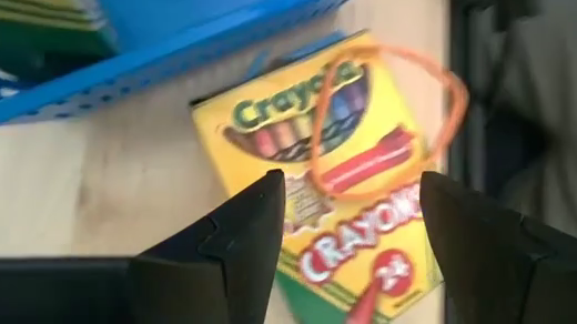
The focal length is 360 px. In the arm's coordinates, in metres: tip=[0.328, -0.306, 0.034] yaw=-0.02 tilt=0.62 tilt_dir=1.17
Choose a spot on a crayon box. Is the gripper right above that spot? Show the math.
Crayon box: at (357, 269)
Going straight down, the gripper lands at: (339, 192)
Gap right in the image ≈ 0.008 m
Gap up in the image ≈ -0.026 m
Image right, in the arm's axes = (cos(yaw), sin(yaw)) = (cos(-0.02), sin(-0.02)) = (1.000, -0.020)
Image up, in the arm's axes = (-sin(yaw), cos(yaw)) = (0.020, 1.000)
Move = gap right * image right + gap up * image up = 0.008 * (1.000, -0.020) + (-0.026) * (0.020, 1.000) = (0.007, -0.026) m
New position = tip + move = (0.328, -0.306) + (0.007, -0.026) = (0.335, -0.332) m
Length of the move = sqrt(0.007^2 + (-0.026)^2) = 0.027 m
Lined up (within 0.02 m)? 0.027 >= 0.02, so no
